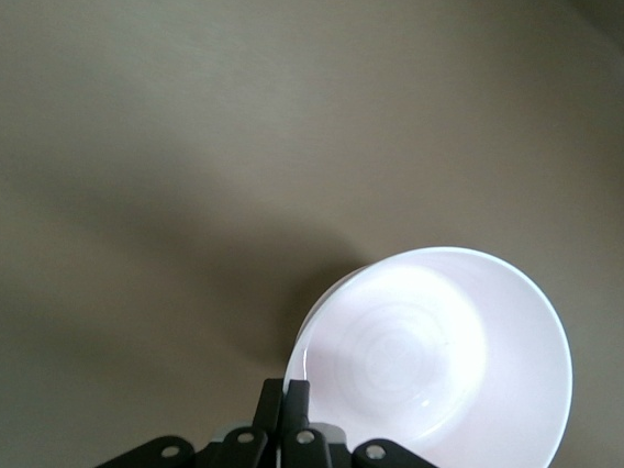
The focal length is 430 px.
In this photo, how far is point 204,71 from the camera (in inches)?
11.51

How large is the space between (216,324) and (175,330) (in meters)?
0.03

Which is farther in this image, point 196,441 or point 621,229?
point 621,229

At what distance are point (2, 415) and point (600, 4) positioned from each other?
21.12 inches

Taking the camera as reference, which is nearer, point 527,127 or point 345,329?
point 345,329

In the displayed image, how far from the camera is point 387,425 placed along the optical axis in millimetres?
195

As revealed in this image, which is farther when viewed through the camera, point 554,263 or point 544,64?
point 554,263

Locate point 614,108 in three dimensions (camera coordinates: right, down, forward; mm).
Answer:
(248, -103, 349)

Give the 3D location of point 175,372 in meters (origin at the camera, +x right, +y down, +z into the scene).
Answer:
(-0.103, 0.105, 0.318)

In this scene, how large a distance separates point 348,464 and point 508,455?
96mm

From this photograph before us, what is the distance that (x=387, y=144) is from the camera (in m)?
0.33

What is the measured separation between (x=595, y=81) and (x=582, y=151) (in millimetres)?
54

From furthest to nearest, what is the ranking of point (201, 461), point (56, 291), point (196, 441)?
1. point (196, 441)
2. point (56, 291)
3. point (201, 461)

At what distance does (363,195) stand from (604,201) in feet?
0.71

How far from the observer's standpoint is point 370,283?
0.619 feet

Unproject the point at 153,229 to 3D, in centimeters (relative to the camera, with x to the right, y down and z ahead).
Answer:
(-11.2, -0.3, 30.1)

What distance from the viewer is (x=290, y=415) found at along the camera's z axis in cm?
13.2

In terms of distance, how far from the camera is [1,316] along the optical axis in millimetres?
284

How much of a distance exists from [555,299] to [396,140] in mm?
203

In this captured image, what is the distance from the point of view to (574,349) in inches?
15.21

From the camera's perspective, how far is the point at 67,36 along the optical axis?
0.27 m

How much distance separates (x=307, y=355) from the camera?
186mm

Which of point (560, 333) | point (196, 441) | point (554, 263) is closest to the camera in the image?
point (560, 333)
